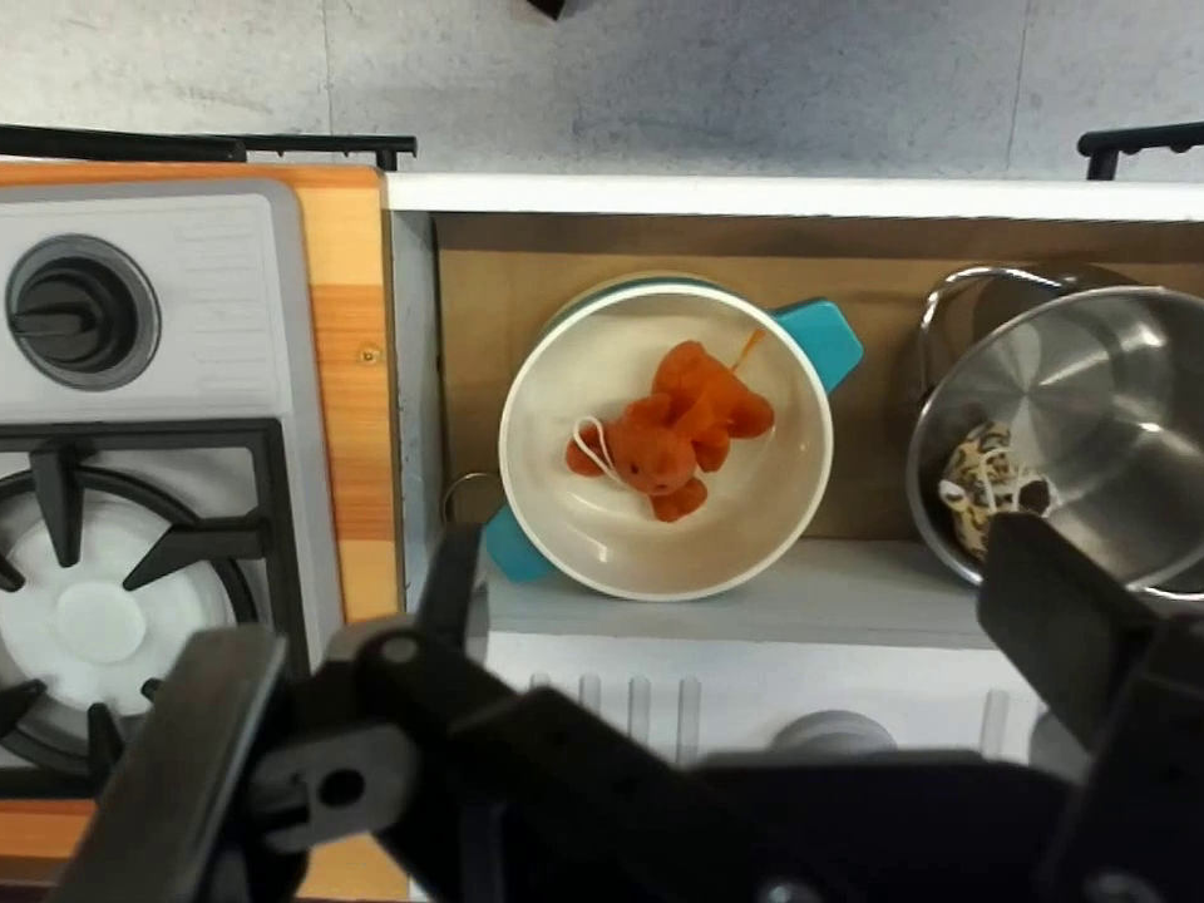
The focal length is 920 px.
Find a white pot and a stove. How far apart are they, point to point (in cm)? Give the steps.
White pot: at (763, 521), depth ≈ 35.6 cm
Stove: at (87, 627), depth ≈ 33.7 cm
Gap across the image ≈ 25.4 cm
Depth gap = 35.6 - 33.7 = 1.9 cm
Straight-line distance = √(gap across the image² + depth gap²) = √(25.4² + 1.9²) = 25.5 cm
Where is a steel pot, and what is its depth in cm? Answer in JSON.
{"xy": [1151, 378], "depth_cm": 35.0}
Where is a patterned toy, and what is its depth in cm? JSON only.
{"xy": [982, 482], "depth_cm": 35.8}
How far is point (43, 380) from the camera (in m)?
0.32
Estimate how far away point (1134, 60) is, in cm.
79.2
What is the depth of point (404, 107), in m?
0.85
